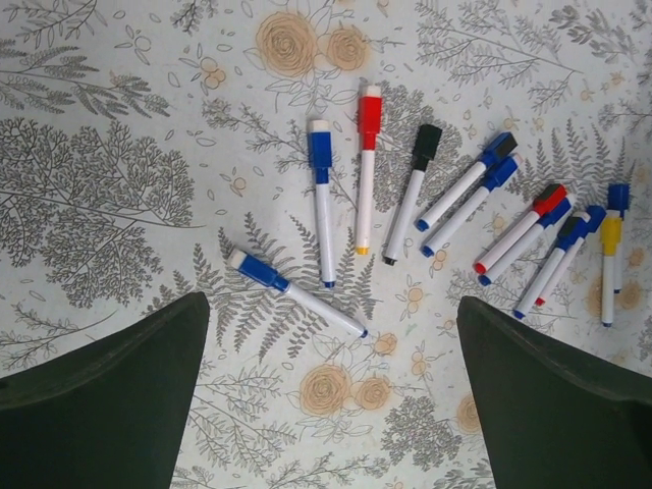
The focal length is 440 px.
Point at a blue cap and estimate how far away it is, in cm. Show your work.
Position in the image: (502, 170)
Edges: (485, 187), (514, 158)
Size in the image = √((514 − 485)² + (187 − 158)²) = 41 px
True size ≈ 3.4 cm
Distance = focal length × true size / size in the image = 440 × 3.4 / 41 = 36.5 cm
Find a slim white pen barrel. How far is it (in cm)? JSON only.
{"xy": [295, 292], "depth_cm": 29.2}
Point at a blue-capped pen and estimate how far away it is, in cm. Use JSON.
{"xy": [241, 262], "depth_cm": 27.3}
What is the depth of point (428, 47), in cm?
31.4
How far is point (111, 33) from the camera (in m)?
0.239
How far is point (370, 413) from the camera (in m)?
0.338
